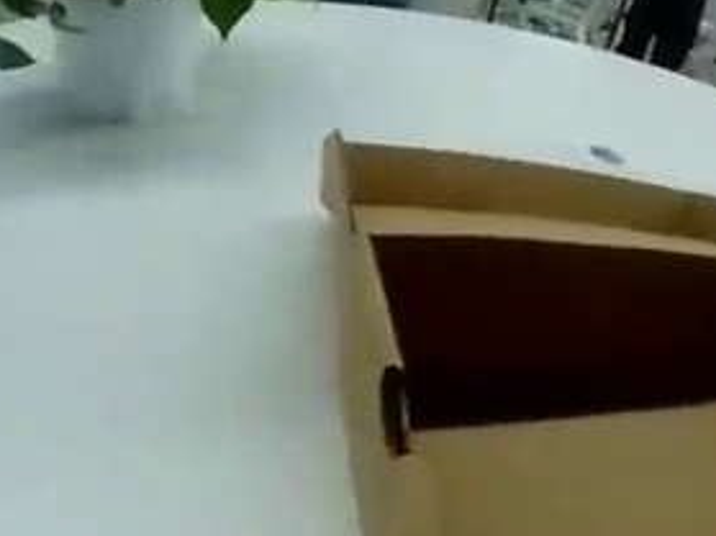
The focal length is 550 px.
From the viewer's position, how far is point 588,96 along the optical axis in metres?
0.691

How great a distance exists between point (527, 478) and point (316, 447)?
0.306 feet

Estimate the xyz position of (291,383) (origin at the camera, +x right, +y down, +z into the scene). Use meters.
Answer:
(-0.032, 0.053, 0.250)

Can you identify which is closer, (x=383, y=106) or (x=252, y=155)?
(x=252, y=155)

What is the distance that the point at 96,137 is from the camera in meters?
0.438

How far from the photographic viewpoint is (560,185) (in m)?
0.364

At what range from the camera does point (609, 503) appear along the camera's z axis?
0.673ft

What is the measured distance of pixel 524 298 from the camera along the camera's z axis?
21.9cm

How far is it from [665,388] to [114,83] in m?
0.493

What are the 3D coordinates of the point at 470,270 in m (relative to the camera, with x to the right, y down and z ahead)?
(0.044, 0.001, 0.208)

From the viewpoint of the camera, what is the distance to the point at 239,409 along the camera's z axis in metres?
0.235

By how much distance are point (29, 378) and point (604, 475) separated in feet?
0.937

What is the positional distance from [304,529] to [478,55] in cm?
73.3

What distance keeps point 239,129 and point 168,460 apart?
31.9 centimetres

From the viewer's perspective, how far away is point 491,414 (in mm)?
242

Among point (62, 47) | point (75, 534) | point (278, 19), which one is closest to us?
point (75, 534)

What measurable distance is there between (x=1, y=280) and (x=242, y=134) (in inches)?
9.25

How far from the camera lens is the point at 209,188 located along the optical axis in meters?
0.380

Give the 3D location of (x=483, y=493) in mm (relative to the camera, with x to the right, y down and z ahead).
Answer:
(51, 94, 208)

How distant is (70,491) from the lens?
0.192m

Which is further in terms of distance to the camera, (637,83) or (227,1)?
(637,83)

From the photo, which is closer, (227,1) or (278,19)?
(227,1)

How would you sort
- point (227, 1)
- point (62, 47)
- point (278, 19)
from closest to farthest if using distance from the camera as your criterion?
point (227, 1)
point (62, 47)
point (278, 19)
